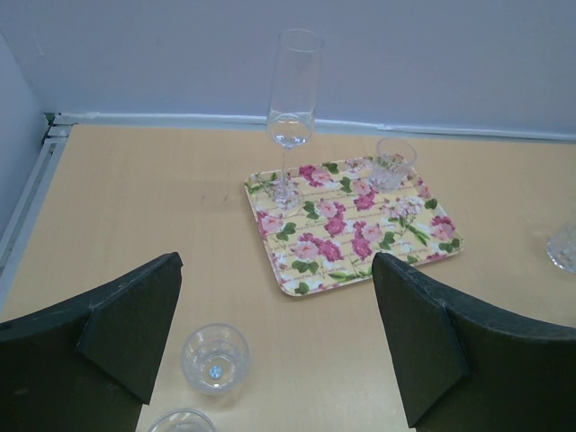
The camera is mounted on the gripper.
depth from camera for the floral tray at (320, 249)
498 mm
Is the floral tray located at the right of the gripper, in this picture? Reply YES or NO.
YES
